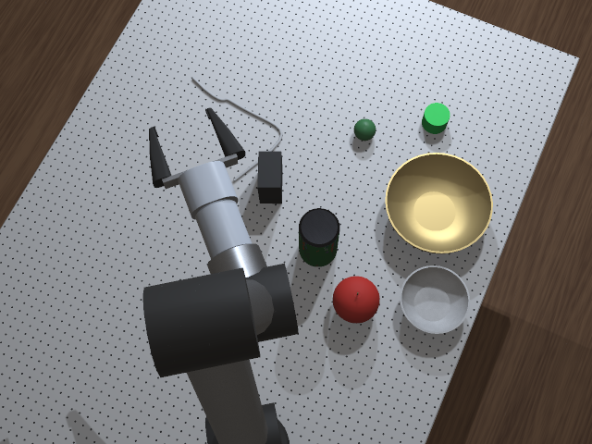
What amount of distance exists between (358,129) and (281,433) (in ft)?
1.775

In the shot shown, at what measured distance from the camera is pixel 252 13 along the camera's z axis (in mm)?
1540

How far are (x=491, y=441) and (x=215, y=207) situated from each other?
129.1cm

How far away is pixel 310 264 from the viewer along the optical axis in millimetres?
1361

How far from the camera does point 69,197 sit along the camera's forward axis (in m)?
1.418

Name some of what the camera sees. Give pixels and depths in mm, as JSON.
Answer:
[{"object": "can", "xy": [318, 237], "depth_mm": 1261}]

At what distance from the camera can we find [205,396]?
87.1 centimetres

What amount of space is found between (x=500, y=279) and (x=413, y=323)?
2.948 ft

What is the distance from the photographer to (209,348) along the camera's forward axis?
0.745m

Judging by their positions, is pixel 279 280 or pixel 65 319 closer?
pixel 279 280

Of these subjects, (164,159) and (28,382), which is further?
(28,382)

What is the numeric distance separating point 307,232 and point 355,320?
6.53 inches

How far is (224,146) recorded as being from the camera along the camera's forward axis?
1043 mm

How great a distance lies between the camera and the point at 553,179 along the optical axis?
222.5 cm

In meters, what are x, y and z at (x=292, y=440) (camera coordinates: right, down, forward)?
(-0.005, 0.351, 1.278)

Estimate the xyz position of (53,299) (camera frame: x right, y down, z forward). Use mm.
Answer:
(-414, 132, 1357)

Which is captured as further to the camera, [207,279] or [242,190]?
[242,190]

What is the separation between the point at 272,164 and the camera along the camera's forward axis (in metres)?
1.351
